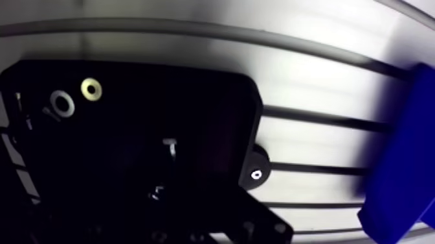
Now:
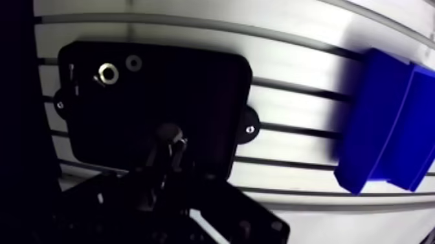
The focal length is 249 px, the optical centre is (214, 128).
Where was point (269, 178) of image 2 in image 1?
hidden
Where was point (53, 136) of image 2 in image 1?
[18, 170]
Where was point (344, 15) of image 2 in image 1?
[390, 17]
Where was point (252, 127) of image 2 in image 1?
[259, 172]
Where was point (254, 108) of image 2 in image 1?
[263, 146]
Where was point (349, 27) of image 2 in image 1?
[394, 34]
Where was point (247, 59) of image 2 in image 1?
[254, 80]
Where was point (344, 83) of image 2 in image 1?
[380, 109]
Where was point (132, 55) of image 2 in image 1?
[88, 78]
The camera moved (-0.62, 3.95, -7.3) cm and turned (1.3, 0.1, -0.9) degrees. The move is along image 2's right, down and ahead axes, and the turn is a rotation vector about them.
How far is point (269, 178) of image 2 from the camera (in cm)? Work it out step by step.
Same point in image 1: hidden, so can't triangulate
Depth by eye ≈ 31.4 cm
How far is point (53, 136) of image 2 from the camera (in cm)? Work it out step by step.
Same point in image 1: (18, 170)
Lens distortion: too large to triangulate
Depth by eye ≈ 28.8 cm
